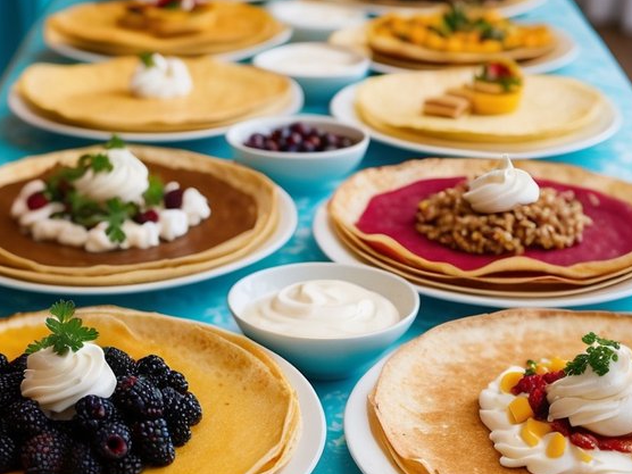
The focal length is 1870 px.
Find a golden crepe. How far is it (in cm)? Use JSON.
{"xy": [81, 267], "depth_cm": 135.0}
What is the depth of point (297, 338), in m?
1.208
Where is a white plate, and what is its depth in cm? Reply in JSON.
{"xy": [550, 299], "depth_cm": 132.5}
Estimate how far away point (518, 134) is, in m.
1.604
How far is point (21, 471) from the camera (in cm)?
111.1
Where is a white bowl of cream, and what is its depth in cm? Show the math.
Location: (324, 314)
Edge pixels: (231, 309), (413, 318)
Apparent size = √((413 − 231)² + (318 − 309)²) = 182 px
Actual size ≈ 12.3 cm
Distance from the camera = focal length × actual size / apparent size = 1870 × 12.3 / 182 = 126.4 cm
